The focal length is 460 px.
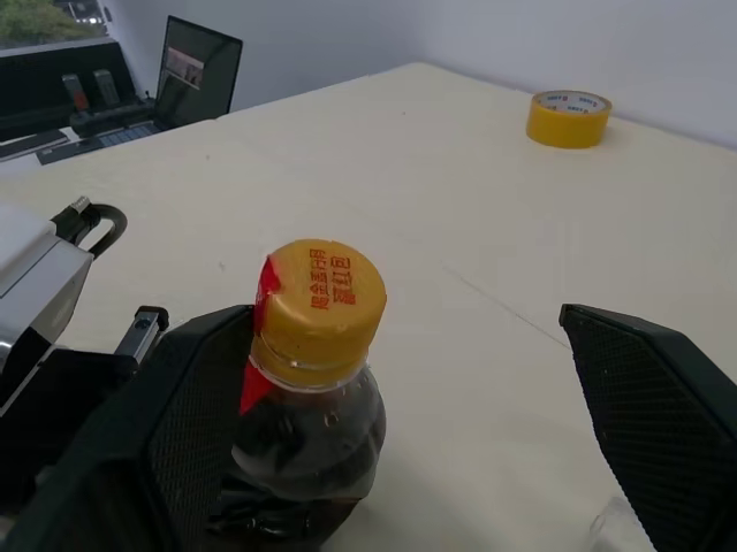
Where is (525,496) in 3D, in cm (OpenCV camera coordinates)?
(7.7, 10.4, 21.3)

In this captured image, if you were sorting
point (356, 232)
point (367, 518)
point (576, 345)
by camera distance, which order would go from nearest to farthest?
point (576, 345) < point (367, 518) < point (356, 232)

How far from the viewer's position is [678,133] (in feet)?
1.704

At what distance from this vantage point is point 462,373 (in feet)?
0.885

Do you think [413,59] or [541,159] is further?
[413,59]

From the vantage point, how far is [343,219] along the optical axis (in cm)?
40.6

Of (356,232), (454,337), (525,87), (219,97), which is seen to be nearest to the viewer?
(454,337)

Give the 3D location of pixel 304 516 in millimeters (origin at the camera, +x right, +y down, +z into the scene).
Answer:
(-21, 84, 158)

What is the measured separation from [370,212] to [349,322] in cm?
32.5

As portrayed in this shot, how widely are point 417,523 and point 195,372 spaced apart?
0.576 ft

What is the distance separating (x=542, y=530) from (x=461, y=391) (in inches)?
3.13

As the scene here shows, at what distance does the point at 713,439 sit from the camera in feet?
0.202

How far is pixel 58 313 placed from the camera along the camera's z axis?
12.9 cm

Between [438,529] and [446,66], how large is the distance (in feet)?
2.344

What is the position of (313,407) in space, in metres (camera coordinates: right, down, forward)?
(-0.013, 0.033, 0.115)

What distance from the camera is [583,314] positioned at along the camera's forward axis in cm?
9.7

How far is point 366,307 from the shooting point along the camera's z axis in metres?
0.101

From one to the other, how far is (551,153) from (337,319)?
0.475 meters

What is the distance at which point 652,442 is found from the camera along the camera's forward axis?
0.073m

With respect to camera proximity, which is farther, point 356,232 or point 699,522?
point 356,232

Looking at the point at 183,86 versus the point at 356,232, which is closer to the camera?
the point at 356,232

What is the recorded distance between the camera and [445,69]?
74.5cm

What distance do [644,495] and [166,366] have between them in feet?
0.262
